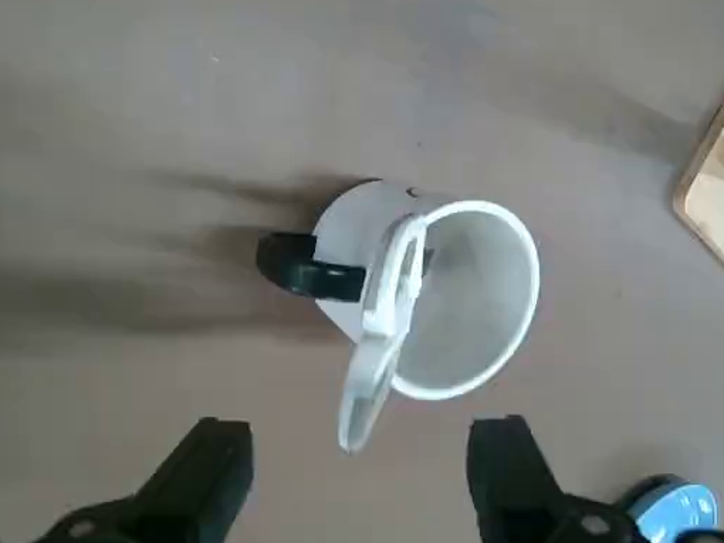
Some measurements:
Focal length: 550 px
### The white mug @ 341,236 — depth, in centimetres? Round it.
27cm

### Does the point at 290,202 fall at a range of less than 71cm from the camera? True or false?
true

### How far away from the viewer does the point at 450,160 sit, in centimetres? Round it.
32cm

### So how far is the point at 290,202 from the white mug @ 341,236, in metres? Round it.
0.04m

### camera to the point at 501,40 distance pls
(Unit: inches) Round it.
12in

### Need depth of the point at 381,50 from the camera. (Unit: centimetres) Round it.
29cm

